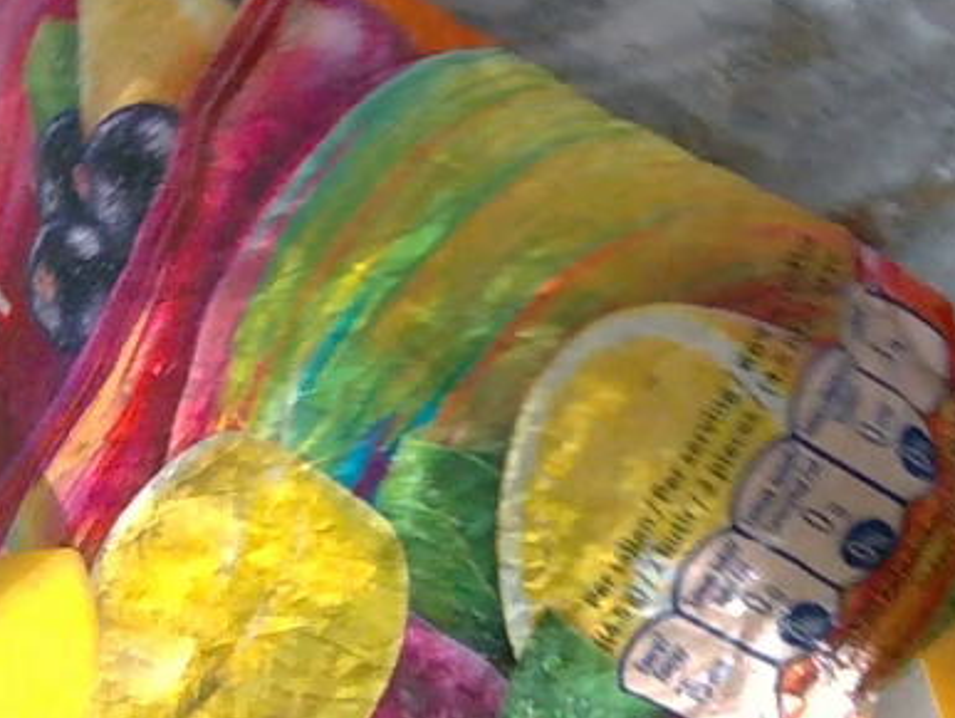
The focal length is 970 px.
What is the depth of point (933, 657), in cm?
9.2
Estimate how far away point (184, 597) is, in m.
0.088
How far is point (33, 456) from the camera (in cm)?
9.6
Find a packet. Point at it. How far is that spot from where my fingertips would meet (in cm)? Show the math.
Where the fingertips would meet: pixel (508, 590), depth: about 9.3 cm
Packet: pixel (498, 464), depth: about 7.7 cm
Ahead = object depth - fingertip depth = 7.7 - 9.3 = -1.6 cm
Right of the fingertips: about -0.1 cm
Down from the fingertips: about -1.6 cm
Total distance = sqrt(ahead^2 + right^2 + down^2) = sqrt((-1.6)^2 + (-0.1)^2 + (-1.6)^2) = 2.3 cm
